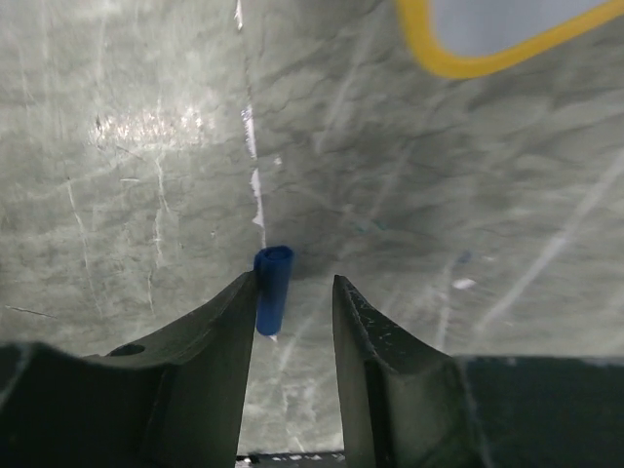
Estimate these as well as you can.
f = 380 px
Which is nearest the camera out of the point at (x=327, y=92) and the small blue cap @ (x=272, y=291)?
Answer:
I'd say the point at (x=327, y=92).
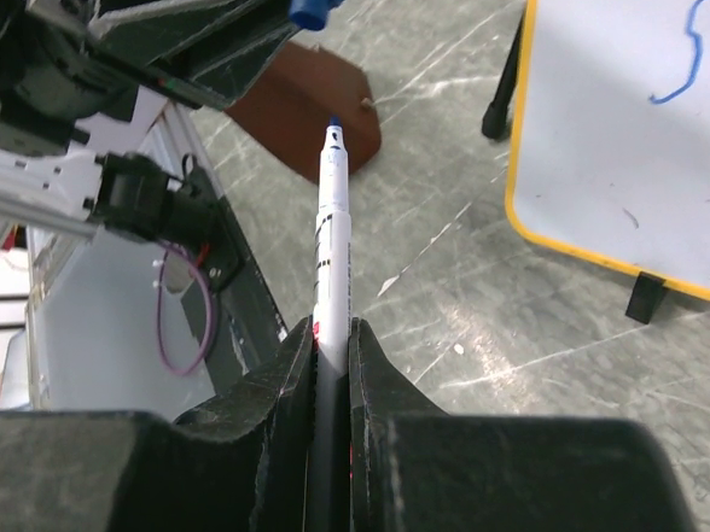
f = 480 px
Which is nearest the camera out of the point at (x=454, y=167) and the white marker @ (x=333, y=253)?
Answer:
I'd say the white marker @ (x=333, y=253).
